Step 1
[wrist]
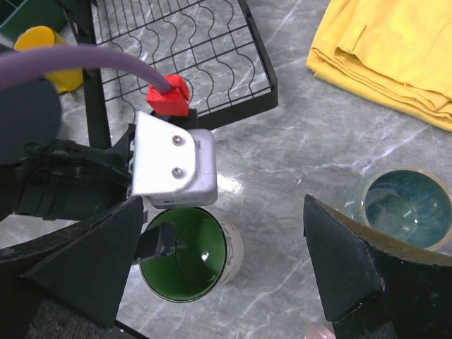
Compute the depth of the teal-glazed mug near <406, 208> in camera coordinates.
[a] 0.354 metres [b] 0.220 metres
[a] 0.354 metres
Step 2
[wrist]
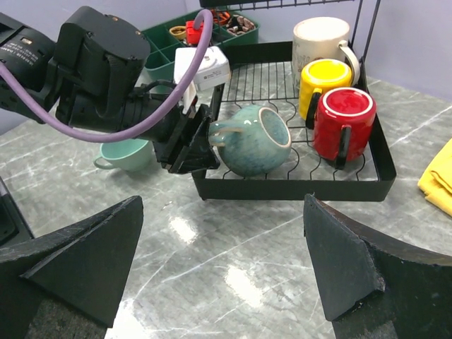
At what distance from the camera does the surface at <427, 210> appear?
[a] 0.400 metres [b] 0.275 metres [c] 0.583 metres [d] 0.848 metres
[a] 0.400 metres
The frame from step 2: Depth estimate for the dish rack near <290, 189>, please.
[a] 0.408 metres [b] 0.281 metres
[a] 0.408 metres
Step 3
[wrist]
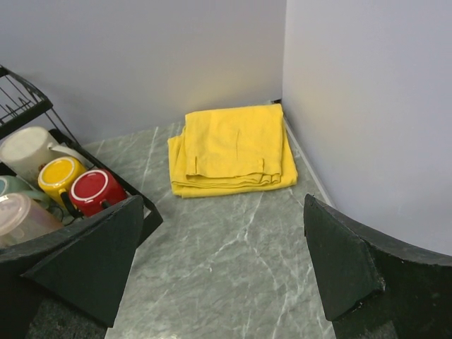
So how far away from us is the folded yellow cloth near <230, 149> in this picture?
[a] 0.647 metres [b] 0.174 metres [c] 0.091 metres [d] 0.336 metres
[a] 0.647 metres
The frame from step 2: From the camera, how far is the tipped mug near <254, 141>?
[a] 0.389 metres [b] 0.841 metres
[a] 0.389 metres
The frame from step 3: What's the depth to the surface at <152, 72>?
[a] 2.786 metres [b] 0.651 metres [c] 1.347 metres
[b] 0.651 metres
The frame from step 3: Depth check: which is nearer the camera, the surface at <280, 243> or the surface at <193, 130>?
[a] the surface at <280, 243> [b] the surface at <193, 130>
[a] the surface at <280, 243>
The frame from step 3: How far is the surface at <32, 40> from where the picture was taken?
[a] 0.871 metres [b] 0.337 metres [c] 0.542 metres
[c] 0.542 metres
